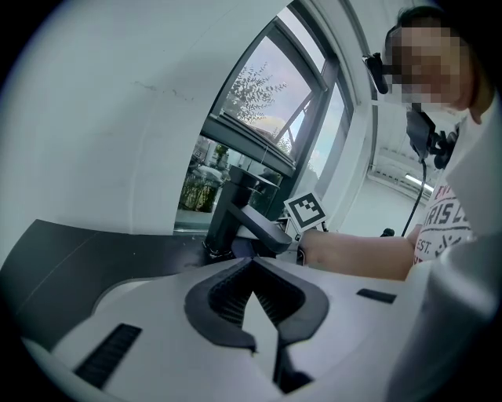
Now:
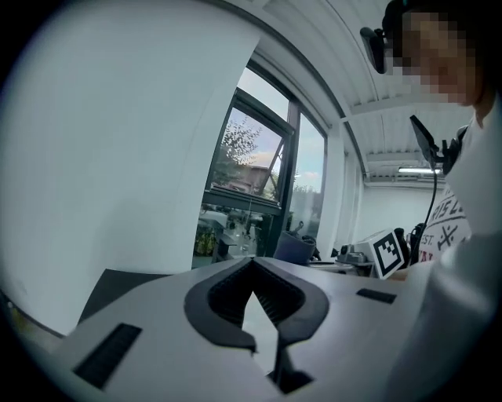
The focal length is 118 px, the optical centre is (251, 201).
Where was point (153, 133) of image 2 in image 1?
out of view
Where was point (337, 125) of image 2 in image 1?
[366, 105]
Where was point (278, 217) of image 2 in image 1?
[288, 179]
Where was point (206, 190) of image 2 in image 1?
[212, 115]
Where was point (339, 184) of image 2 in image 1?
[352, 165]
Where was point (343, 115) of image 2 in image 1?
[375, 98]
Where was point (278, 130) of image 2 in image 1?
[311, 80]
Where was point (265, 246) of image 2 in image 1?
[266, 211]
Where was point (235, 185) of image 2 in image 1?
[250, 124]
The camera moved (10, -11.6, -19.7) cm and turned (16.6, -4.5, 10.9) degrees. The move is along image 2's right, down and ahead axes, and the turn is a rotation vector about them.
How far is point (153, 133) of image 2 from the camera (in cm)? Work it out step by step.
Same point in image 1: out of view, so can't triangulate
Depth ≈ 31.2 cm
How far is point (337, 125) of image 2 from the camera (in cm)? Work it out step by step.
Same point in image 1: (366, 105)
Lens distortion: too large to triangulate
Depth ≈ 144.7 cm
